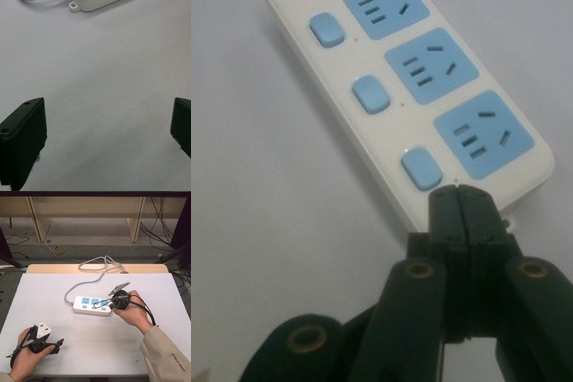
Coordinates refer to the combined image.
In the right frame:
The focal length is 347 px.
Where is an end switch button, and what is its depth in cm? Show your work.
Pixel: (422, 169)
Opposite edges: (409, 176), (432, 160)
Span in the image = sqrt((432 - 409)**2 + (176 - 160)**2) = 28 px
True span ~ 1.2 cm
Depth = focal length * true span / span in the image = 347 * 1.2 / 28 = 14.9 cm
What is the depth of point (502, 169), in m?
0.149
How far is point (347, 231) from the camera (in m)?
0.166
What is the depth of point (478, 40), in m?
0.207
